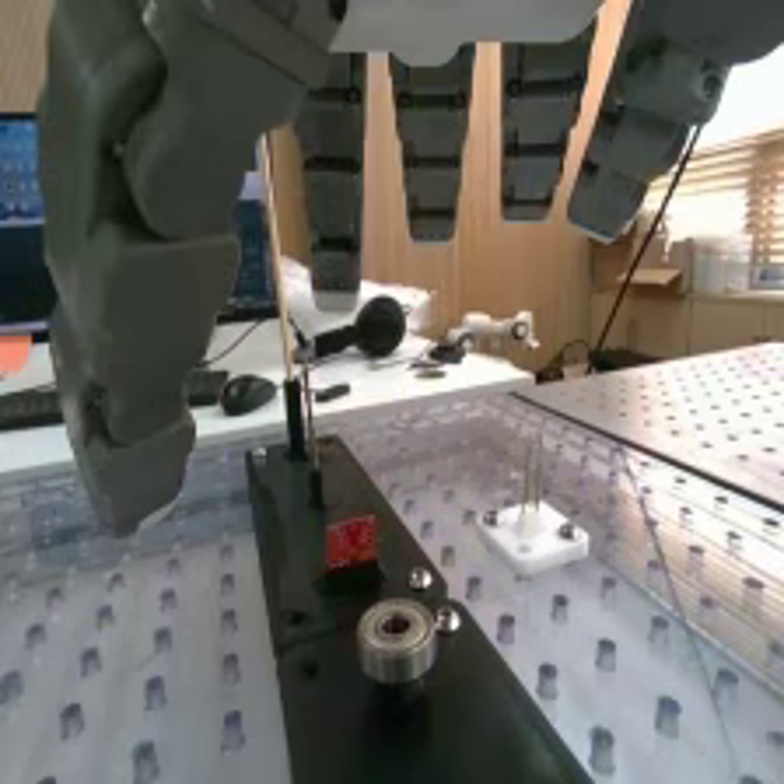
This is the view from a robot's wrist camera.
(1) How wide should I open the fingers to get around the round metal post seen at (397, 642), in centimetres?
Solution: 2.2 cm
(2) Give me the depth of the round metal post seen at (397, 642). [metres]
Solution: 0.138 m
